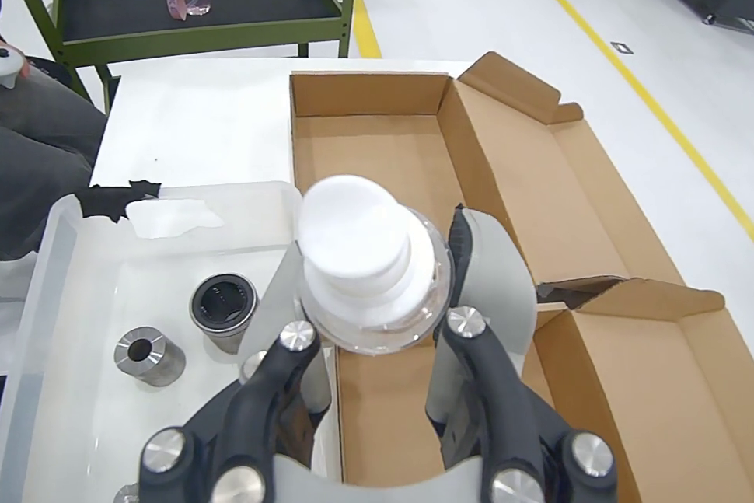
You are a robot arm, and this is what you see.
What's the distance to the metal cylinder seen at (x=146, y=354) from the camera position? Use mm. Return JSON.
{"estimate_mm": 300}

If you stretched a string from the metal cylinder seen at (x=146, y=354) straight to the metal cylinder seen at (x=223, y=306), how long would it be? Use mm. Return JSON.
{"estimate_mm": 69}

